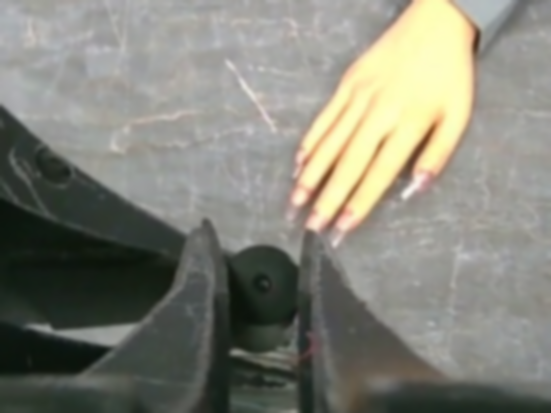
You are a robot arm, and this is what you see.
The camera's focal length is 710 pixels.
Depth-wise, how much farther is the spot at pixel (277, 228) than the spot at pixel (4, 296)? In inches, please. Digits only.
11.8
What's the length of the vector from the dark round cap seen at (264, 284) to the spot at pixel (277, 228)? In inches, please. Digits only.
12.5
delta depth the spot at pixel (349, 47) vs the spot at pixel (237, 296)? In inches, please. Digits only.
14.4
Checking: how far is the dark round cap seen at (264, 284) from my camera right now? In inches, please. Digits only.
5.6
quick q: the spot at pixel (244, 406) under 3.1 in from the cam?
No
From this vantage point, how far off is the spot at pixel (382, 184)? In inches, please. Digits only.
17.5
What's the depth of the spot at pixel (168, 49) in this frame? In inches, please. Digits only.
20.0
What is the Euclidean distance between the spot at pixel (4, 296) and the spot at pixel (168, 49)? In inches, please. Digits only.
14.7
